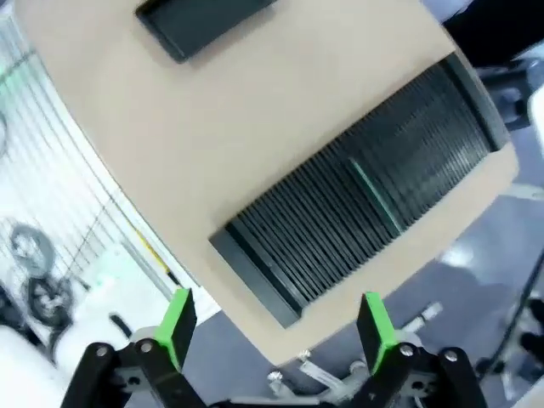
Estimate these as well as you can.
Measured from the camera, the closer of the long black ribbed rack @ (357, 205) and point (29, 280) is the long black ribbed rack @ (357, 205).
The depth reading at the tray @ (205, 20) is 396 mm.
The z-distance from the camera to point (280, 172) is 439 mm.
